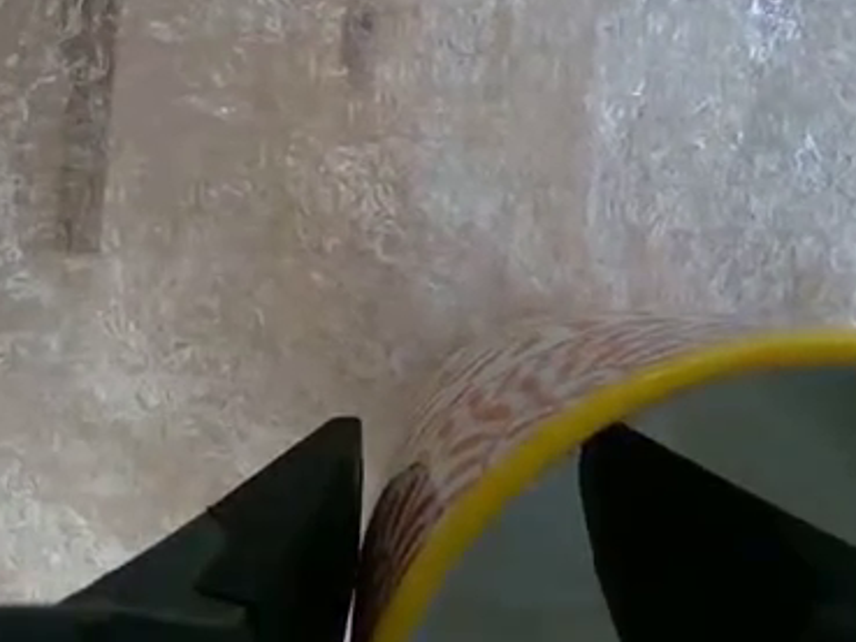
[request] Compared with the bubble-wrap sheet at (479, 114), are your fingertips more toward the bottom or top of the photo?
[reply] Bottom.
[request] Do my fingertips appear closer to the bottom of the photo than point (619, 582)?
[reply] No.
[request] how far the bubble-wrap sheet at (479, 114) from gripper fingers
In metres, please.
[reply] 0.074 m.
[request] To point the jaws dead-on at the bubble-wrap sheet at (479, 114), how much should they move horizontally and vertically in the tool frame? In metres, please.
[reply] Right by 0.002 m, up by 0.044 m.
